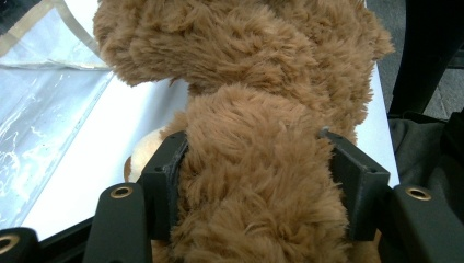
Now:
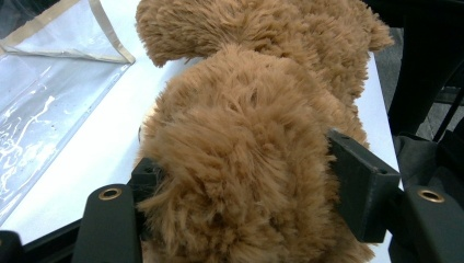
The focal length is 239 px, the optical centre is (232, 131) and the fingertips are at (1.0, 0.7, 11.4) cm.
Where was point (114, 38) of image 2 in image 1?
[94, 47]
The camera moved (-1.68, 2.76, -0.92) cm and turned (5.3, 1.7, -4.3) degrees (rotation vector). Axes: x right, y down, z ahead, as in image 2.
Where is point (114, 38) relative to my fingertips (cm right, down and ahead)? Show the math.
Same point in image 1: (94, 47)
Lens distortion: small
Without the rotation = (94, 47) rotated by (-5.3, -1.7, 4.3) degrees = (95, 60)
Disparity in y = 60 − 38 = 22 px
Pixels from centre = 60 − 131 = -71 px
Depth = (focal length × move down − pixels from centre × move ahead) ÷ disparity = (239 × 2.76 − (-71) × (-0.92)) ÷ 22 = (659.64 − 65.32) ÷ 22 = 594.32 ÷ 22 = 27.0 cm
Right of the camera ≈ -13.5 cm
Down from the camera ≈ -10.6 cm
Offset = (right, down, depth) − fingertips = (-13.5, -10.6, 27.0) − (1.0, 0.7, 11.4) = (-14.5, -11.3, 15.6) cm
Is that point where the fingertips would close? no
